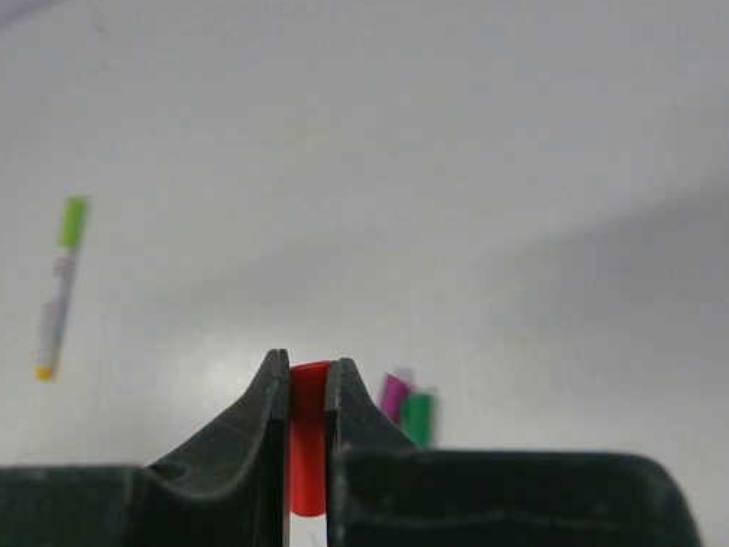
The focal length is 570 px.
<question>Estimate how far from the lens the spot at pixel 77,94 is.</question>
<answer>About 490 mm</answer>
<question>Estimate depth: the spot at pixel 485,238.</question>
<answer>About 315 mm</answer>
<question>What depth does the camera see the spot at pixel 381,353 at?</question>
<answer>About 312 mm</answer>
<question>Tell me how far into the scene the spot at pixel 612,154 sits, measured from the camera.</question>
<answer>About 308 mm</answer>
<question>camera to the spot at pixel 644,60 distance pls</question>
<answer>About 320 mm</answer>
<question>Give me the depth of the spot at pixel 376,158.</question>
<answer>About 358 mm</answer>
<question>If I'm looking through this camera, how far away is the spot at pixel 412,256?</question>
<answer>About 326 mm</answer>
